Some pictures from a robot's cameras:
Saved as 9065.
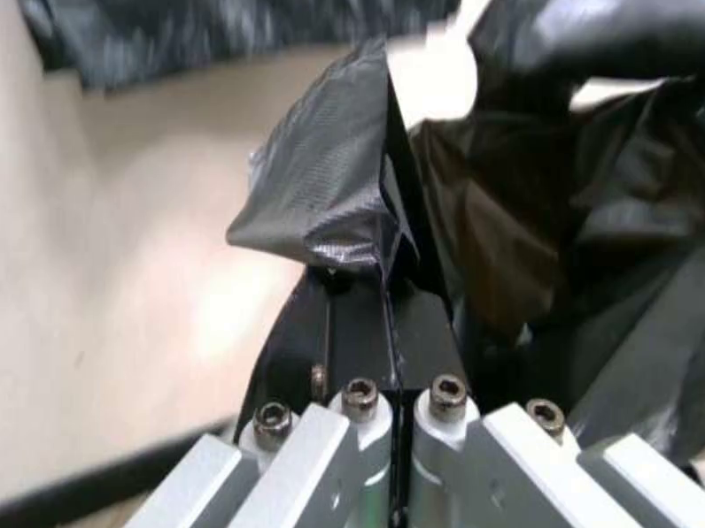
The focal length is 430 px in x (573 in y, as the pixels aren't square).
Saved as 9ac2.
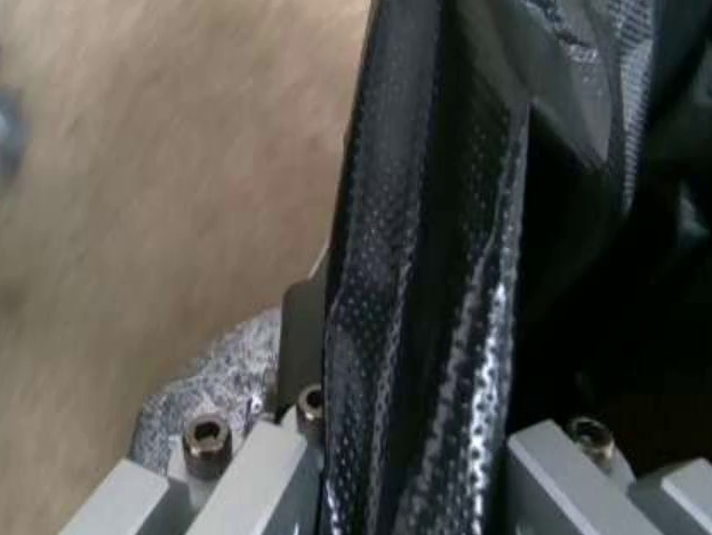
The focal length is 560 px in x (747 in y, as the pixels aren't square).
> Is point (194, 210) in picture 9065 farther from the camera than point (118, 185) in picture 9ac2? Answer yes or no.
Yes
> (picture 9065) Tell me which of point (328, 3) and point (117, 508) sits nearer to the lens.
Point (328, 3)
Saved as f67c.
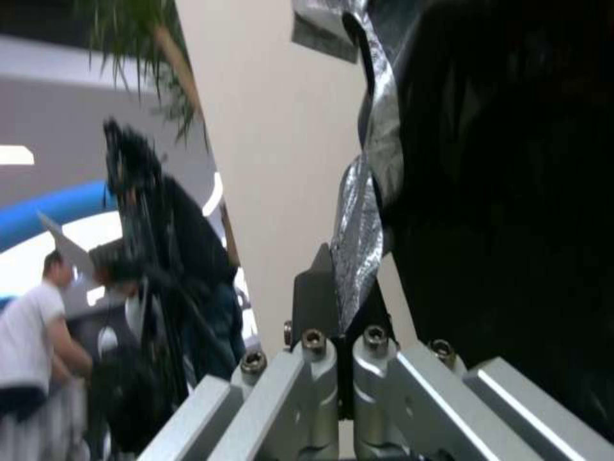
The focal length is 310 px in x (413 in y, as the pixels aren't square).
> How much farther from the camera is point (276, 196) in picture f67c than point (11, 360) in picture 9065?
13.9 cm
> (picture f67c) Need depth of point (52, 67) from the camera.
307.8 cm
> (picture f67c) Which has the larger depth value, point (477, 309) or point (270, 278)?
Point (270, 278)
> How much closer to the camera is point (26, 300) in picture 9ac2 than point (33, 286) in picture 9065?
10.6 cm
